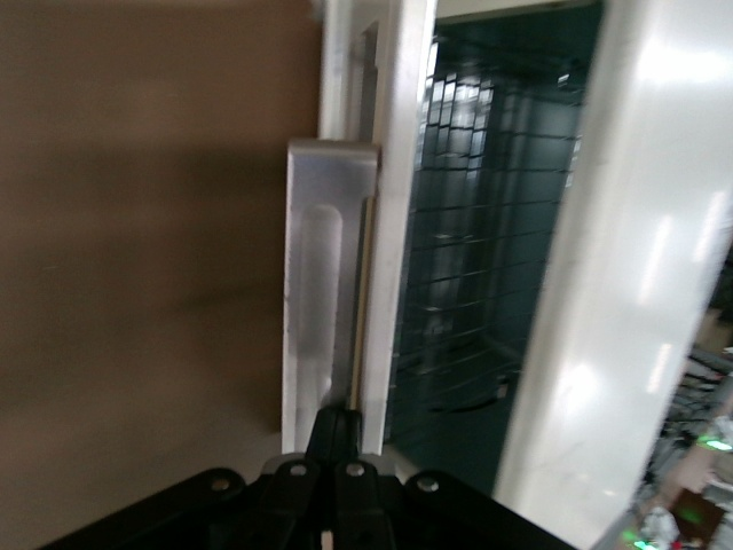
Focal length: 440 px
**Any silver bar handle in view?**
yep

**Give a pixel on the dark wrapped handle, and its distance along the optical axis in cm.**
no dark wrapped handle in view

